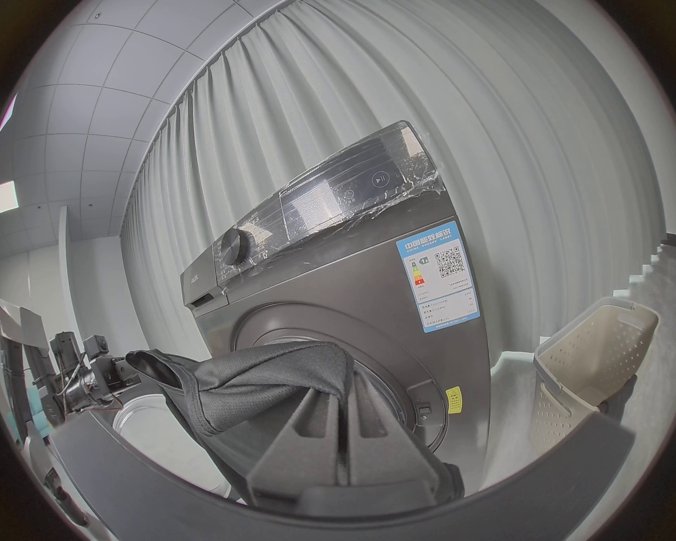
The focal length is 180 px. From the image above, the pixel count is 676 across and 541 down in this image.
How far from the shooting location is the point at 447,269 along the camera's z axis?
0.570 ft

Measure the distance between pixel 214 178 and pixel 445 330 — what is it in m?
1.366

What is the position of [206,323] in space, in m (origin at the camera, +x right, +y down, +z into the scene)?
(-0.312, 0.126, 0.368)

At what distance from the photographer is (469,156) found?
0.554 meters

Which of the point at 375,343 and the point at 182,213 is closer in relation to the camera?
the point at 375,343

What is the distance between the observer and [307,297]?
241 mm

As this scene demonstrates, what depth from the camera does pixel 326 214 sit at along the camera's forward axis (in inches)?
7.95

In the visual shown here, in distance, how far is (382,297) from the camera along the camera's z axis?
20.5 cm

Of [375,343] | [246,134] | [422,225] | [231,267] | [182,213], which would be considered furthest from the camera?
[182,213]

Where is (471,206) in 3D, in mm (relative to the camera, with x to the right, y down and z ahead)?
(513, -245, 590)

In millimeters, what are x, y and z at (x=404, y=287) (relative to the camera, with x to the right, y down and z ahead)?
(72, 18, 194)

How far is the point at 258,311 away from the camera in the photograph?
29.4 centimetres

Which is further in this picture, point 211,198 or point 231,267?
point 211,198

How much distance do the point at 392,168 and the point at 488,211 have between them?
0.666m

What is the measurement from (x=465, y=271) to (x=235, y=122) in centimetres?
137.6

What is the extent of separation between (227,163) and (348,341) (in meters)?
1.227

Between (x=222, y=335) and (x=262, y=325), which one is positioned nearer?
(x=262, y=325)

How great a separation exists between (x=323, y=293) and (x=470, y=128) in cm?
86.8

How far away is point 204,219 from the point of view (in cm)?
104.4

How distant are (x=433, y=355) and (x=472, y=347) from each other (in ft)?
0.156

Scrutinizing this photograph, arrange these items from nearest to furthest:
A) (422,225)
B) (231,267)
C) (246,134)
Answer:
(422,225) → (231,267) → (246,134)

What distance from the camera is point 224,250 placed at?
26.8 centimetres

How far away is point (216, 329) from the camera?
1.159 ft
